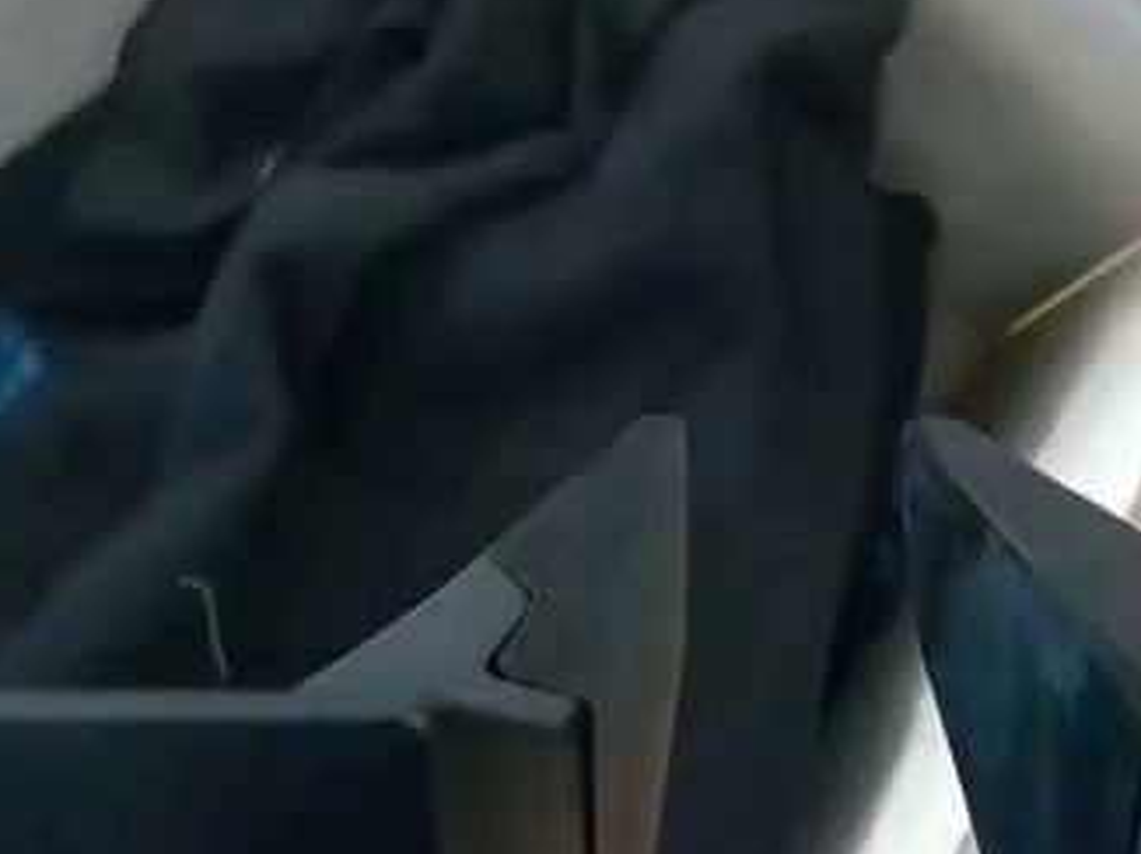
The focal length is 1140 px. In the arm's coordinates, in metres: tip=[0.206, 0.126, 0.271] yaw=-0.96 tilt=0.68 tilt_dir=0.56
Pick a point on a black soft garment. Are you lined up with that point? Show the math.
Black soft garment: at (453, 211)
Going straight down, the gripper lands at: (740, 564)
Gap right in the picture ≈ -0.056 m
Gap up in the picture ≈ 0.066 m
Picture right, in the arm's axes = (cos(yaw), sin(yaw)) = (cos(-0.96), sin(-0.96)) = (0.574, -0.819)
Picture up, in the arm's axes = (-sin(yaw), cos(yaw)) = (0.819, 0.574)
Move = gap right * picture right + gap up * picture up = -0.056 * (0.574, -0.819) + 0.066 * (0.819, 0.574) = (0.022, 0.084) m
Target = tip + move = (0.206, 0.126) + (0.022, 0.084) = (0.228, 0.210) m
Distance to move = sqrt(0.022^2 + 0.084^2) = 0.087 m
Lined up (within 0.02 m)? 0.087 >= 0.02, so no
